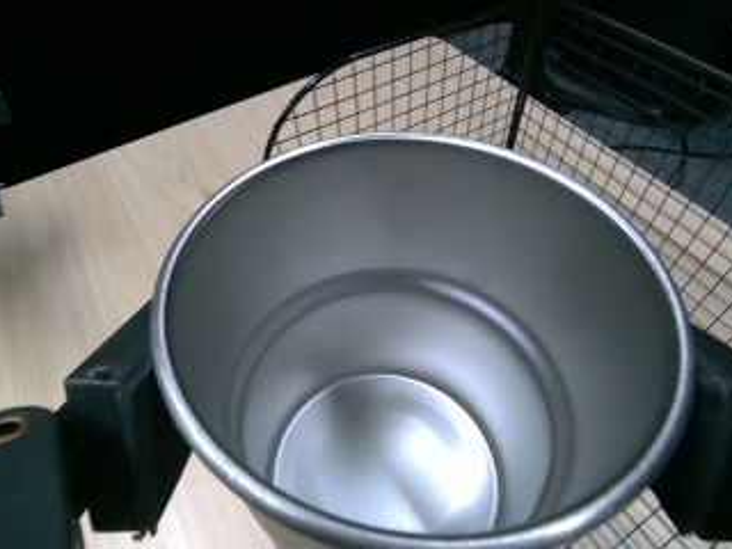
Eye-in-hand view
1. Pixel x=616, y=293: less than 4cm from camera? Reply YES or NO.
NO
2. Find the depth of pixel x=316, y=191.
~9cm
3. Distance from camera to pixel x=243, y=163 minus distance to pixel x=499, y=191: what is it?
~38cm
4. Compare the depth of pixel x=568, y=236 and pixel x=241, y=120; which is closer to the camera?
Pixel x=568, y=236
5. From this vantage point, how far off is pixel x=211, y=232?
~7cm
